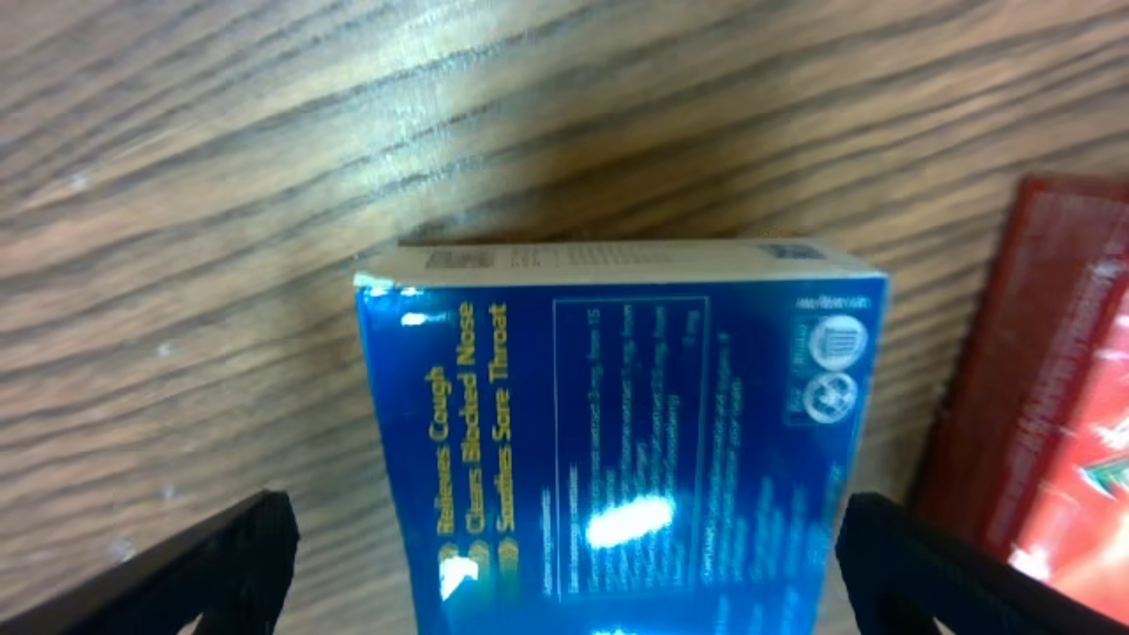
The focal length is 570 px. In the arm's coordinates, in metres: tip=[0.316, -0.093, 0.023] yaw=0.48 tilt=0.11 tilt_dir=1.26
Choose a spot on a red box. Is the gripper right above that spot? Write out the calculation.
Red box: pixel (1025, 475)
Where the gripper would land: (557, 525)
Gap right in the picture ≈ 0.091 m
Gap up in the picture ≈ -0.001 m
Picture right, in the arm's axes = (cos(yaw), sin(yaw)) = (cos(0.48), sin(0.48)) = (0.887, 0.462)
Picture up, in the arm's axes = (-sin(yaw), cos(yaw)) = (-0.462, 0.887)
Move = gap right · picture right + gap up · picture up = 0.091 · (0.887, 0.462) + (-0.001) · (-0.462, 0.887) = (0.081, 0.041) m
Target = tip + move = (0.316, -0.093) + (0.081, 0.041) = (0.397, -0.052) m
Length of the move = √(0.081² + 0.041²) = 0.091 m
Lined up (within 0.02 m)? 0.091 ≥ 0.02, so no
